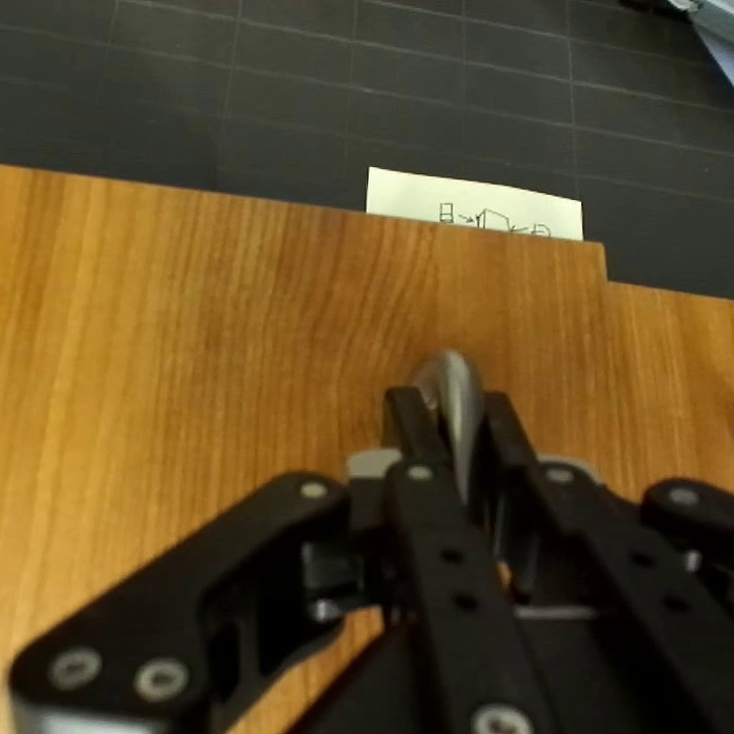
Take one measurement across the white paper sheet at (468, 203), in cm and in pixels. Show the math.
Real span ~ 18.3 cm
Edges: (367, 189), (581, 219)
Span in the image = sqrt((581 - 367)**2 + (219 - 189)**2) = 216 px
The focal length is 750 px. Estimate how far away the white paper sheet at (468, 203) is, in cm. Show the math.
Distance from the camera = focal length * real span / span in the image = 750 * 18.3 / 216 = 63.5 cm
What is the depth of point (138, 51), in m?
0.60
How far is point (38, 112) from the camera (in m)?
0.57
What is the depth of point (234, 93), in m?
0.61
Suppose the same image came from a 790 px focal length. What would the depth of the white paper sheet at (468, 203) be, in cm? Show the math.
Distance from the camera = focal length * real span / span in the image = 790 * 18.3 / 216 = 66.9 cm
